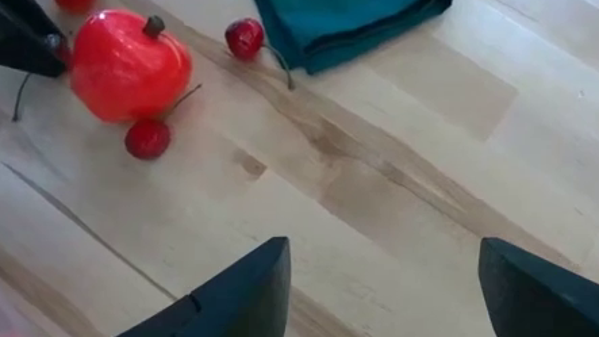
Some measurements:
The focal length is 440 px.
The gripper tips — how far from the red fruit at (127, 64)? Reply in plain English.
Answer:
Distance from the claw tips to the red fruit at (127, 64) is estimated at 181 mm.
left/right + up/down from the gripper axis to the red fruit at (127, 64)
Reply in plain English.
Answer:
To center the red fruit at (127, 64) on the tool axis, the gripper moves 124 mm to the left and 34 mm up.
